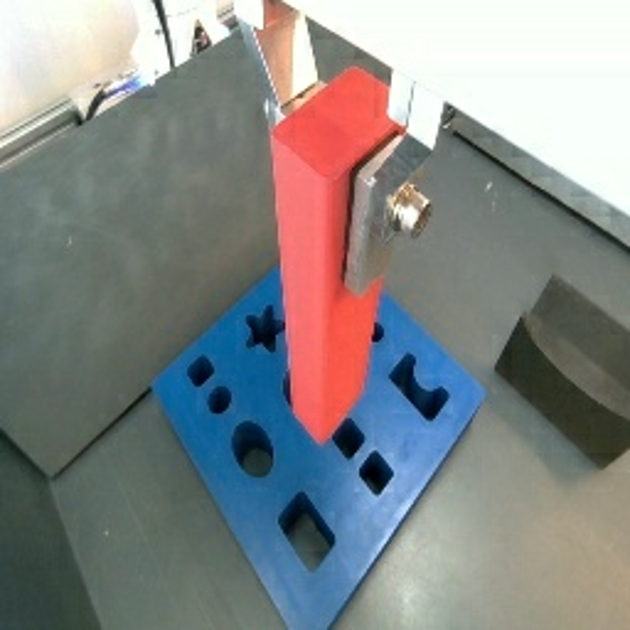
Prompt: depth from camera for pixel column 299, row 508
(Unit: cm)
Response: 34.5 cm

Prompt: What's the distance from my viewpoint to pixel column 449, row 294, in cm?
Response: 47.3 cm

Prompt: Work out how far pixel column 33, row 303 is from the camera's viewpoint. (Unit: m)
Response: 0.364 m

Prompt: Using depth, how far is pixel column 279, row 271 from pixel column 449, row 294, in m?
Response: 0.210 m

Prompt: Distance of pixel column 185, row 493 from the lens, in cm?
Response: 38.0 cm

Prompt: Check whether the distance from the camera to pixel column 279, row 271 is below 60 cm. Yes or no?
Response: Yes

